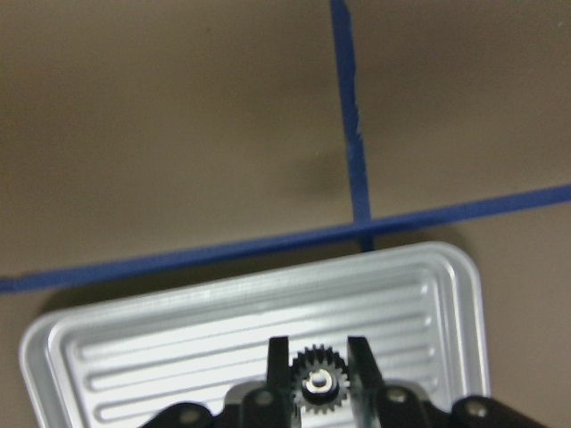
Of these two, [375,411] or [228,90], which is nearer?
[375,411]

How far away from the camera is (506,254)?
0.240 metres

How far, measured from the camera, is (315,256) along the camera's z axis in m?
0.239

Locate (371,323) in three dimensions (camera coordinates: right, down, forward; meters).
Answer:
(0.047, 0.066, 0.242)

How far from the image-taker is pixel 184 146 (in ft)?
0.742

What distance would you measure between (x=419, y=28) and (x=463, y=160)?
0.075 metres

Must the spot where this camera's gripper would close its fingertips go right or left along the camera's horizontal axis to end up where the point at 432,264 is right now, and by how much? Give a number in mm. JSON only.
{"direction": "right", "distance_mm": 70}

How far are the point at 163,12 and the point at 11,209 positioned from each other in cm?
13.8

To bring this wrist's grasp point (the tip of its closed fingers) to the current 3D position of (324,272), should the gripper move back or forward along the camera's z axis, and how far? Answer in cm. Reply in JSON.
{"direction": "forward", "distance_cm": 7.5}

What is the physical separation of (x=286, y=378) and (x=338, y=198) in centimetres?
12.4

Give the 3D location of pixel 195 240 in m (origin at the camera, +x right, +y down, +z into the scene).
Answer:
(-0.054, 0.017, 0.235)

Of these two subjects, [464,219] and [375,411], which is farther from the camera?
[464,219]

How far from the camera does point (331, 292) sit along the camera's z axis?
0.782ft

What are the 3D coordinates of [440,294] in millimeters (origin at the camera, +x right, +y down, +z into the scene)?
(87, 49, 240)

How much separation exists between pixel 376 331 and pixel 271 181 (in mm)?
107

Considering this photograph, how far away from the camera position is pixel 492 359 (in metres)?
0.251

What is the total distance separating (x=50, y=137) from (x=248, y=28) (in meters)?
0.122

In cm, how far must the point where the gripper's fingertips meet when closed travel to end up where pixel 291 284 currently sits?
8.0

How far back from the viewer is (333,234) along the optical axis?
0.236 m

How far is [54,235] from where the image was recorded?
0.233 m

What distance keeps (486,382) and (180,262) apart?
19.5 centimetres

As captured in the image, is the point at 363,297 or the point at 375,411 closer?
the point at 375,411

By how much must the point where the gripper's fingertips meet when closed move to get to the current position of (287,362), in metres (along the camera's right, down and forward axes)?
(-0.012, -0.010, -0.023)

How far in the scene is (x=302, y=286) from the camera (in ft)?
0.778

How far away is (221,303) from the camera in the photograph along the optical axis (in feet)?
0.781
